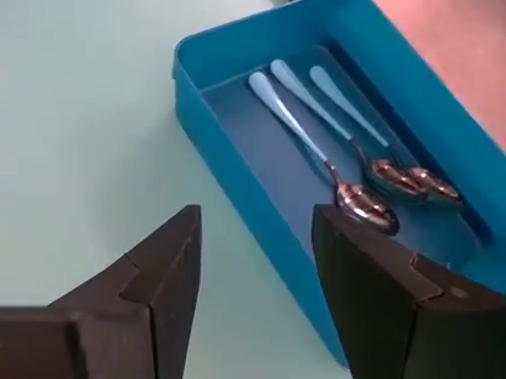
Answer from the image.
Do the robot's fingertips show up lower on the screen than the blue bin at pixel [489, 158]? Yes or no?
Yes.

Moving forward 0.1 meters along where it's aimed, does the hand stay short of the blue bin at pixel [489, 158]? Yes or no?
Yes.

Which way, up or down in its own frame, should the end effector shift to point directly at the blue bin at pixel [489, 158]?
Down.

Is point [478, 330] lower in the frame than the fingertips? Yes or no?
Yes.

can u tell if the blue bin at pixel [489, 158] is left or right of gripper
Right.

